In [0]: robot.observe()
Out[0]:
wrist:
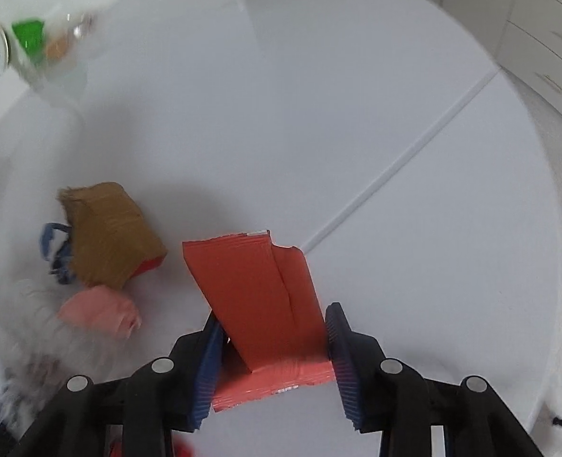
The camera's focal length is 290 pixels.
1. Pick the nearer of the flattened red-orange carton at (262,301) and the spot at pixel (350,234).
the flattened red-orange carton at (262,301)
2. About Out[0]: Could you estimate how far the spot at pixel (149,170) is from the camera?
8.9 inches
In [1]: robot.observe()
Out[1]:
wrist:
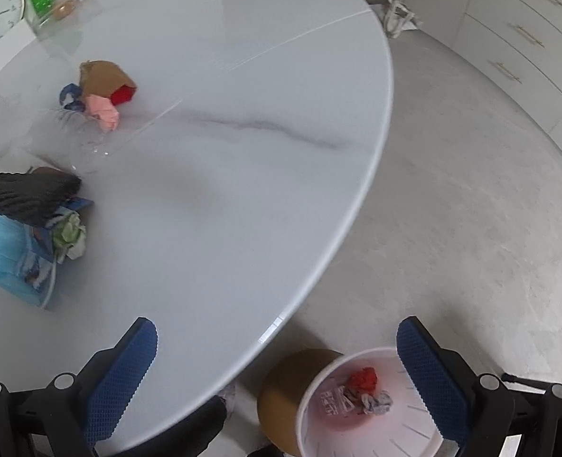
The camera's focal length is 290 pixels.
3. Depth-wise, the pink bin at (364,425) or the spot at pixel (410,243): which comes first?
the pink bin at (364,425)
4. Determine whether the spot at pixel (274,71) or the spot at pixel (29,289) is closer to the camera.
the spot at pixel (29,289)
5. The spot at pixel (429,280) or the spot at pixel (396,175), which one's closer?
the spot at pixel (429,280)
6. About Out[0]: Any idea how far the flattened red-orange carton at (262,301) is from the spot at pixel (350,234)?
3.8 inches
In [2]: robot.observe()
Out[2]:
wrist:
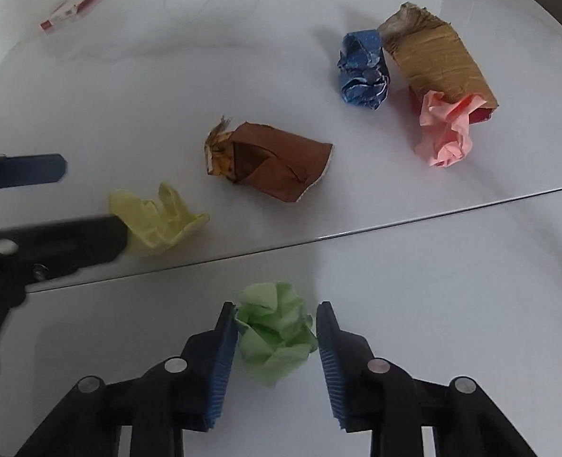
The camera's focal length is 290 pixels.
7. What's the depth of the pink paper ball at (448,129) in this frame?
5.2 inches
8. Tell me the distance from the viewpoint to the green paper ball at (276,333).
4.3 inches
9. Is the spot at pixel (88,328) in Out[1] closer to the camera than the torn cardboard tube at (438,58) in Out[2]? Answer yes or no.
no
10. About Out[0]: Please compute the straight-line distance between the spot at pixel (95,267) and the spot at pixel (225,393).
4.5 inches
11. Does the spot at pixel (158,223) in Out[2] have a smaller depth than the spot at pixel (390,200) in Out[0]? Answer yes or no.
yes
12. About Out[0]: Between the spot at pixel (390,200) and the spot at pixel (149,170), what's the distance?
7.5 inches
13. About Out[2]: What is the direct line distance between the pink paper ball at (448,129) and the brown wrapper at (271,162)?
3.8 inches
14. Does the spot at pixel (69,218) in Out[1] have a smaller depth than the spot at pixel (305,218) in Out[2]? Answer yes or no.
no
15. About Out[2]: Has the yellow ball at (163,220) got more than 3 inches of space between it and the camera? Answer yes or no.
yes
